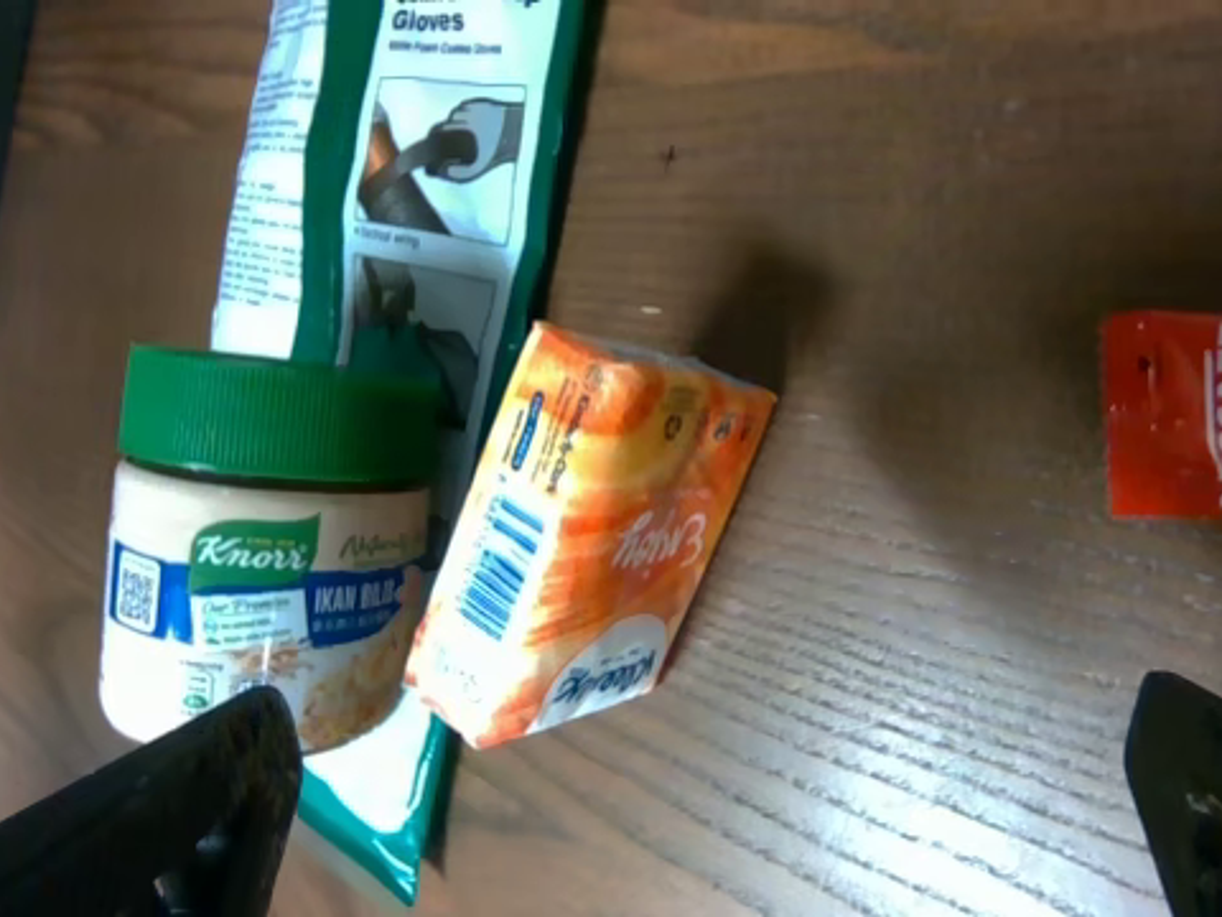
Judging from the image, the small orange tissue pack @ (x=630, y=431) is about 2.9 inches long.
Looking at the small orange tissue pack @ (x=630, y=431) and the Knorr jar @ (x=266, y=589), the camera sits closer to the small orange tissue pack.
